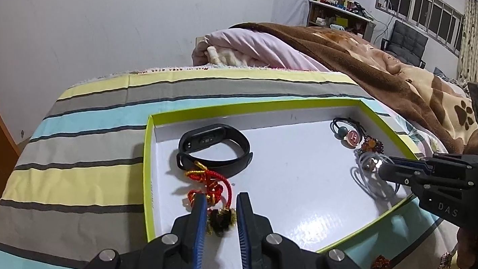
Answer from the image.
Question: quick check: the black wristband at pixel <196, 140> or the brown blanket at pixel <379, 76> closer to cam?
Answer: the black wristband

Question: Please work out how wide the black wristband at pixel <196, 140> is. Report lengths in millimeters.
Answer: 65 millimeters

